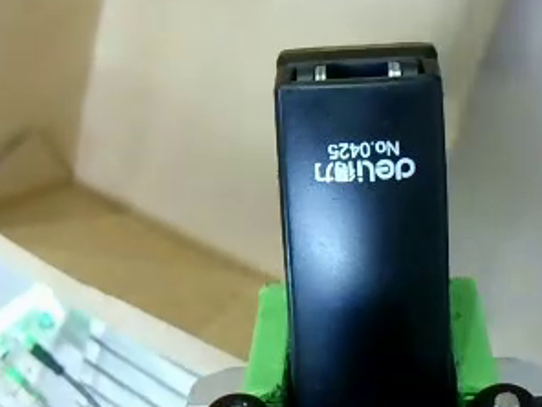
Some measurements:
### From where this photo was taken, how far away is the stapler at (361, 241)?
approximately 10.7 cm

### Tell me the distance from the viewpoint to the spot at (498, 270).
approximately 28.0 cm

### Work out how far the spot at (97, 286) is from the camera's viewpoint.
approximately 26.4 cm

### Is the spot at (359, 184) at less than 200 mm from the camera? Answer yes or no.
yes

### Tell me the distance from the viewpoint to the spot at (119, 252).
approximately 30.2 cm

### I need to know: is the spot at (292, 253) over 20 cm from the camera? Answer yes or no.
no

